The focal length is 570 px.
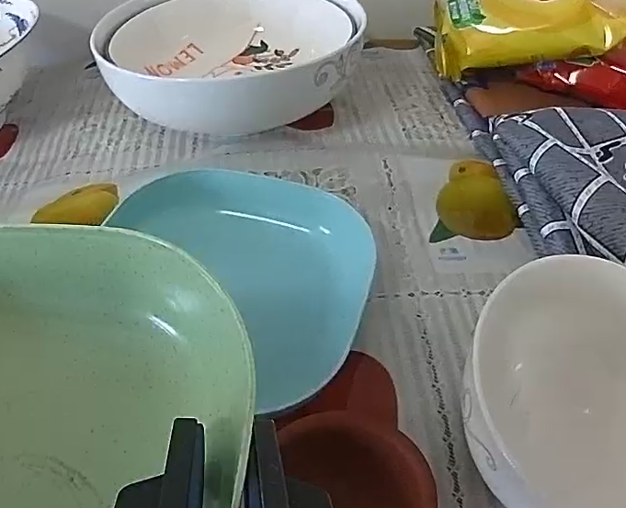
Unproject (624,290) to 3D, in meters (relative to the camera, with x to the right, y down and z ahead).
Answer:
(0.145, 0.014, 0.233)

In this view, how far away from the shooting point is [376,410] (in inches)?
9.84

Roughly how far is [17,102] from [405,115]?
32.6cm

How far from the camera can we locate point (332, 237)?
303 millimetres

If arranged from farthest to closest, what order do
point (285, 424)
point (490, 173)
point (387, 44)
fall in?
1. point (387, 44)
2. point (490, 173)
3. point (285, 424)

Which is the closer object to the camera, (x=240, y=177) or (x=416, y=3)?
(x=240, y=177)

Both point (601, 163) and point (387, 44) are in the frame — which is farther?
point (387, 44)

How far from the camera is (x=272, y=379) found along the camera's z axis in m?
0.251

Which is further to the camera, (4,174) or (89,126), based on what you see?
(89,126)

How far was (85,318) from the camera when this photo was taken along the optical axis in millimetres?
148

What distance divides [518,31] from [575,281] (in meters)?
0.235

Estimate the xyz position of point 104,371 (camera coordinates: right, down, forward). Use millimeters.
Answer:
(-55, 31, 141)

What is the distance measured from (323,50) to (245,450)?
1.209 feet

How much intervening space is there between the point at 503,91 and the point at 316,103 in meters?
0.170

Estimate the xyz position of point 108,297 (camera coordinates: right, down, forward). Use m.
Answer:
(-0.055, 0.011, 0.146)

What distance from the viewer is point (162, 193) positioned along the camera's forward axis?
31.0 cm

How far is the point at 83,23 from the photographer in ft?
1.521

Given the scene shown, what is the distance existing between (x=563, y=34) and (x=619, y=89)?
70mm

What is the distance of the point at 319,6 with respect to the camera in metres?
0.423

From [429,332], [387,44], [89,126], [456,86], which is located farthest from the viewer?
[387,44]

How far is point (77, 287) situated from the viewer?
0.483 feet

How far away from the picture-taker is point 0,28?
414 millimetres

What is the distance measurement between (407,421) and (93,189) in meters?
0.234
